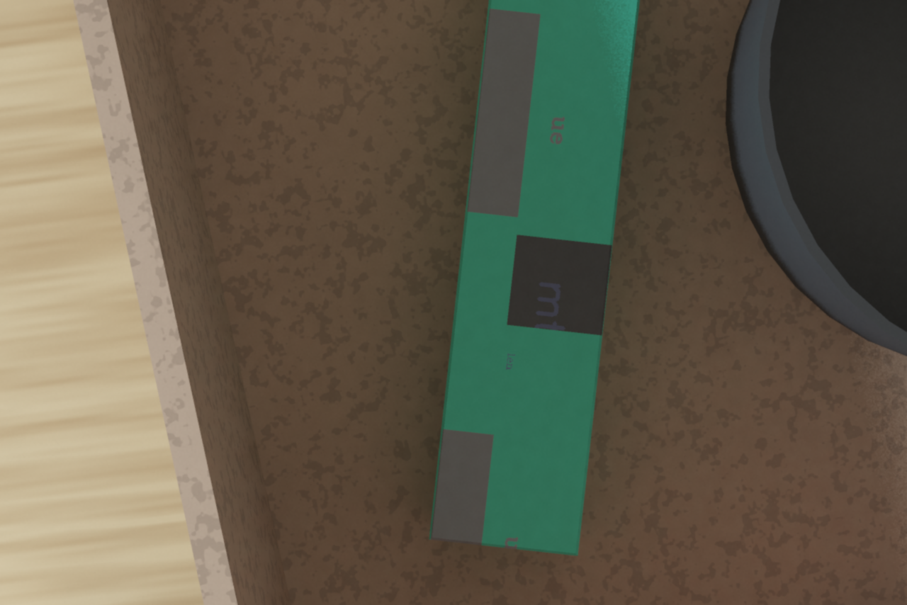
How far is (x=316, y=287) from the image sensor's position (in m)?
0.666

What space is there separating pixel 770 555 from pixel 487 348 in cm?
11.8

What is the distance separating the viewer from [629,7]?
0.627 meters

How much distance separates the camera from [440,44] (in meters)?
0.665

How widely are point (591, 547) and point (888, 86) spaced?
17.4 centimetres

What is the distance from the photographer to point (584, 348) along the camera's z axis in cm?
62.9

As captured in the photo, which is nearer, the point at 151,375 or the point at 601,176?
the point at 601,176

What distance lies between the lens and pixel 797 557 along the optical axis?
665mm

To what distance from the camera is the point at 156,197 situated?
0.563 metres

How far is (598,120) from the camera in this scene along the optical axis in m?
0.628

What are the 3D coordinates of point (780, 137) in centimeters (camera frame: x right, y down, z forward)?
(10.3, -5.2, 66.0)

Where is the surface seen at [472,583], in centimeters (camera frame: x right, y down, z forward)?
(0.6, 9.0, 66.7)

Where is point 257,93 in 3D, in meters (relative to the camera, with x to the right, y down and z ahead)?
(-0.062, -0.067, 0.666)

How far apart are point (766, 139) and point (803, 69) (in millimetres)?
98

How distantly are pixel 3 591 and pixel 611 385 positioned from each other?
206 mm

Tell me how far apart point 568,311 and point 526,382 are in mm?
25

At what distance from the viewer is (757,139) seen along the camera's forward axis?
0.586 meters

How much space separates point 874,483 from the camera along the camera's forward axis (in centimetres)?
66.5

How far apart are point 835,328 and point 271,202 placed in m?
0.184
